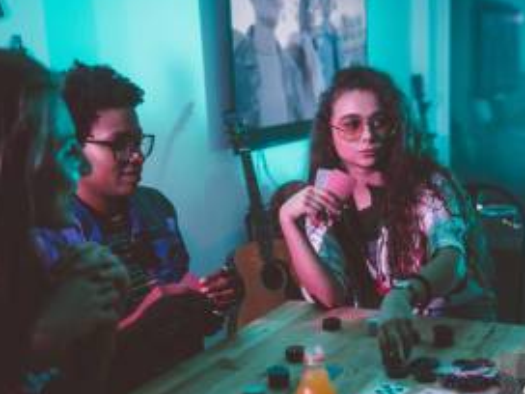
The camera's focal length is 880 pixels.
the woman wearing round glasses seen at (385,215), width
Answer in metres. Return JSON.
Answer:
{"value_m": 0.45}
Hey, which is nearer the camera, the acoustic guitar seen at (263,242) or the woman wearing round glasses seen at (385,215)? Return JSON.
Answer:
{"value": "woman wearing round glasses"}
